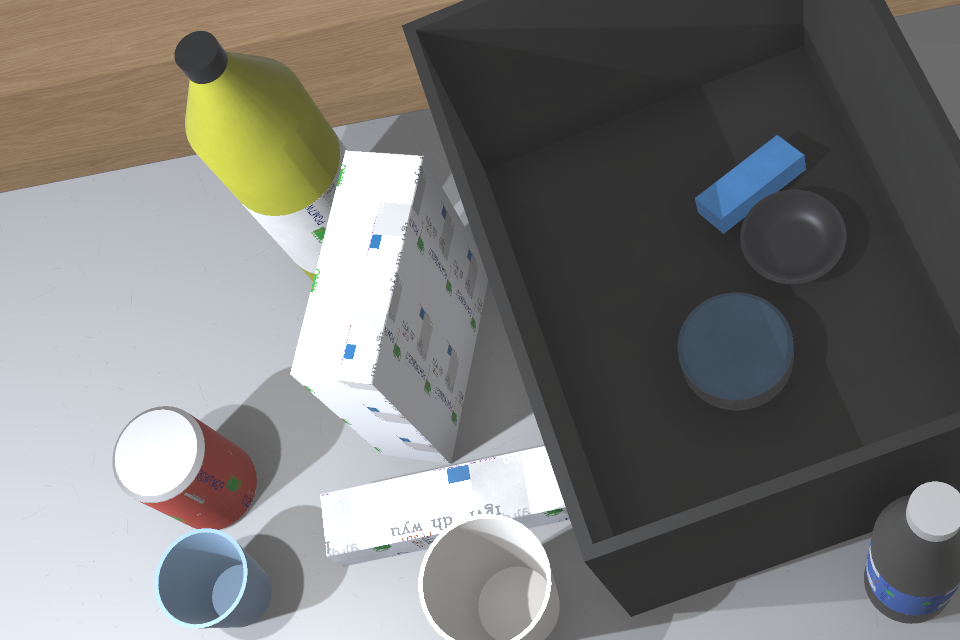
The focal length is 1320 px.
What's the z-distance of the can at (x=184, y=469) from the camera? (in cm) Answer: Approximately 96.6 centimeters.
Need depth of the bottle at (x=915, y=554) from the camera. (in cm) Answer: I'd estimate 76.7 centimeters.
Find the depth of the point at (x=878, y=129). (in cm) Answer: I'd say 95.4 centimeters.
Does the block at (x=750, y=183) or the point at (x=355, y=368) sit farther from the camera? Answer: Farther: the block at (x=750, y=183)
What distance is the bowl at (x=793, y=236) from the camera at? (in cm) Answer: Somewhere near 103.2 centimeters.
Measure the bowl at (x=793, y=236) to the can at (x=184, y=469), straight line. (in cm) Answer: Best guess: 49.8 centimeters.
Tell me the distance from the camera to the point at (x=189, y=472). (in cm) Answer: Roughly 96.5 centimeters.
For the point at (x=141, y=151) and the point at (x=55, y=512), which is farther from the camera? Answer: The point at (x=141, y=151), by depth.
